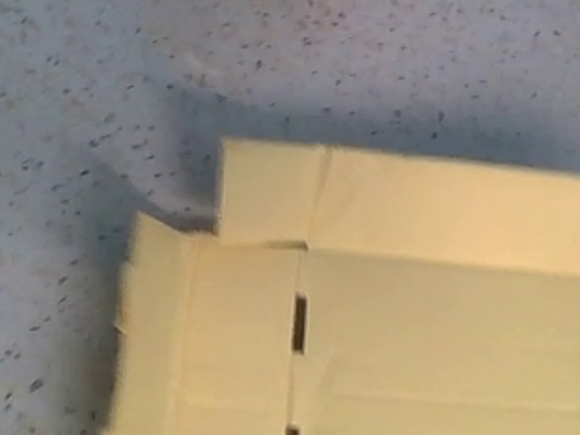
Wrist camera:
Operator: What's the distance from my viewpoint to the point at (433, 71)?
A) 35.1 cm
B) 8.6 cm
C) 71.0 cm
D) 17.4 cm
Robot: A) 35.1 cm
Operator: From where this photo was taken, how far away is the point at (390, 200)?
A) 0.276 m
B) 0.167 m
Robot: A) 0.276 m
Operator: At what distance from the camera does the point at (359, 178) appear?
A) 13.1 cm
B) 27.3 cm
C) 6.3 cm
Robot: B) 27.3 cm
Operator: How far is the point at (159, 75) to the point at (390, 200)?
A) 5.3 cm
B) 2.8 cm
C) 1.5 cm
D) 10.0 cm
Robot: D) 10.0 cm
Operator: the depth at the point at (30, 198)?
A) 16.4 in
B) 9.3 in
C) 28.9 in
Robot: B) 9.3 in
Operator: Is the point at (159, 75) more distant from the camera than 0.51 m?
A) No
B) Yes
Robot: A) No
